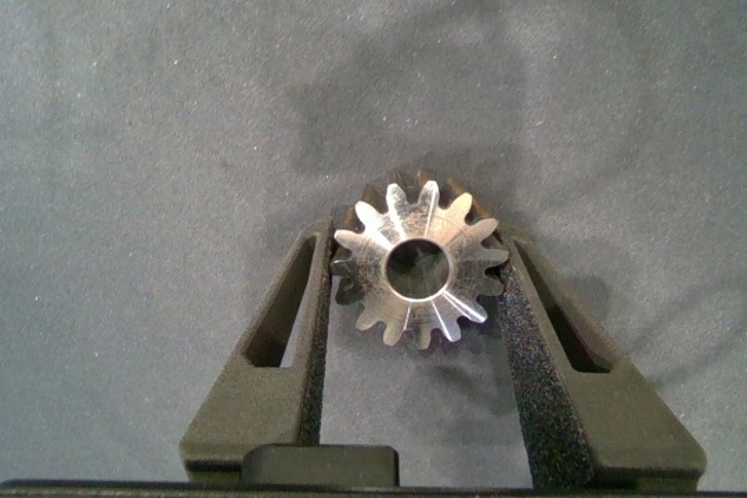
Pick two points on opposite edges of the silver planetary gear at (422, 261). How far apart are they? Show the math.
Actual span ≈ 4.1 cm
Edge pixels: (399, 186), (447, 339)
Apparent span = √((447 − 399)² + (339 − 186)²) = 160 px
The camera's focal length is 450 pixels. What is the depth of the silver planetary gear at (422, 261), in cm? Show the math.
Depth = focal length × actual span / apparent span = 450 × 4.1 / 160 = 11.5 cm
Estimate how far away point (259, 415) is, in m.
0.069
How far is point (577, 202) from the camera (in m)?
0.125
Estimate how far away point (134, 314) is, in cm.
13.7
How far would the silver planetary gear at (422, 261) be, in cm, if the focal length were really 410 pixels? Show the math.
Depth = focal length × actual span / apparent span = 410 × 4.1 / 160 = 10.5 cm
